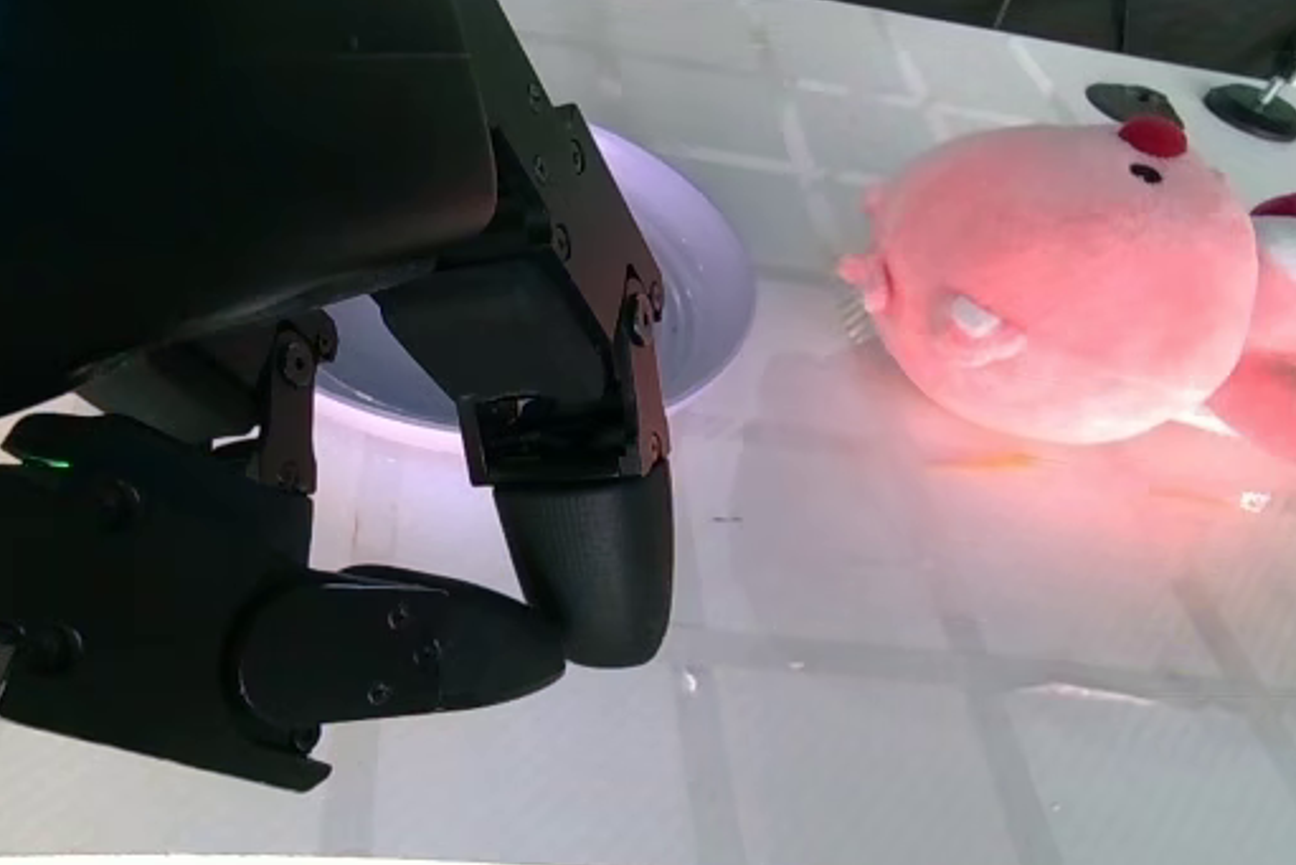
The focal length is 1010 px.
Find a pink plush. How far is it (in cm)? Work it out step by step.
Pixel: (1053, 280)
Edges: (1073, 442), (1081, 128)
Apparent size = sqrt((1081 - 1073)^2 + (442 - 128)^2) = 314 px
Real size ≈ 10.1 cm
Distance = focal length * real size / apparent size = 1010 * 10.1 / 314 = 32.5 cm
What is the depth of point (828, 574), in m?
0.308
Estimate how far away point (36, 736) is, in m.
0.230
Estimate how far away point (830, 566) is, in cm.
31.1
